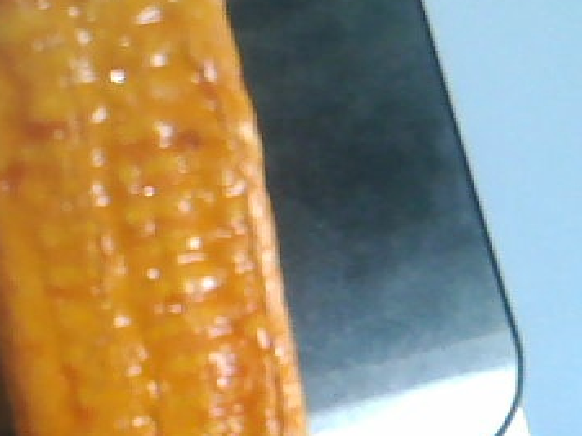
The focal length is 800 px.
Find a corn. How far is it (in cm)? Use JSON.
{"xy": [98, 113], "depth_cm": 8.6}
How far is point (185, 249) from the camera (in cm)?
8.9
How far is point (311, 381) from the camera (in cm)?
15.6
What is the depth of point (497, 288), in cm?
17.2
